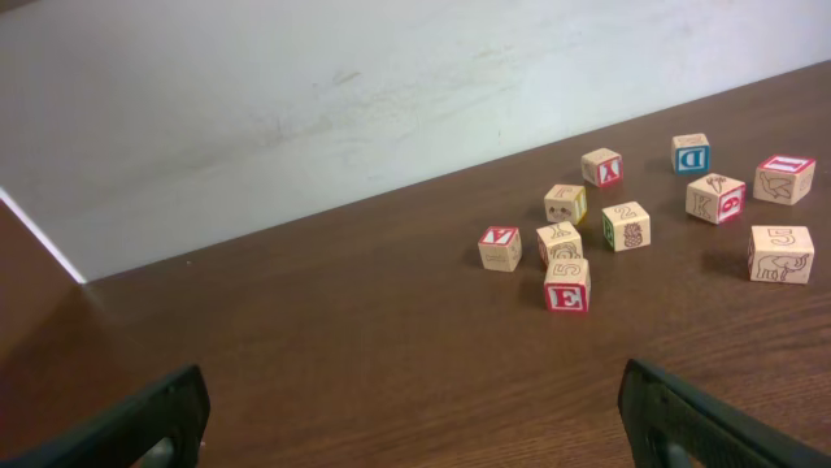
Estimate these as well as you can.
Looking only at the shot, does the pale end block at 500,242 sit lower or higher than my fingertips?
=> In the shot, the pale end block at 500,242 appears higher than the fingertips.
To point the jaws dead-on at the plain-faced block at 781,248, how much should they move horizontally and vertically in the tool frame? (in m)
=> Move the gripper 0.248 meters to the right and 0.061 meters down.
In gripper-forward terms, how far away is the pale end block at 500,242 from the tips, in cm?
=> About 27.2 centimeters along the axis.
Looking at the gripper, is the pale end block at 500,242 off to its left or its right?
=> My answer: right.
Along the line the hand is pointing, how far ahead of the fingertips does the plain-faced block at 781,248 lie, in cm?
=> Still 18.0 centimeters.
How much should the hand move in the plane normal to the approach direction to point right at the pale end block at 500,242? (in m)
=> In the tool frame, pointing the fingers straight at the pale end block at 500,242 calls for a shift of 0.077 meters to the right and 0.103 meters down.
